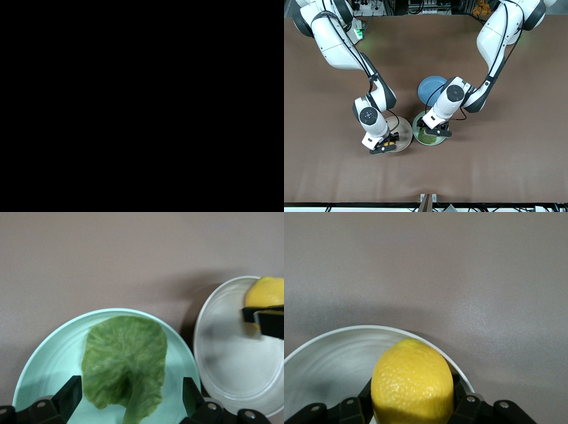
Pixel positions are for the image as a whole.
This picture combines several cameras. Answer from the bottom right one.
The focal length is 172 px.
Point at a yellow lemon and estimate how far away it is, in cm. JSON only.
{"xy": [413, 381], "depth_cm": 11.2}
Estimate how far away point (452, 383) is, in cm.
13.1
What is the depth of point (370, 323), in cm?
17.4
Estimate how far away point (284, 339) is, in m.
0.172
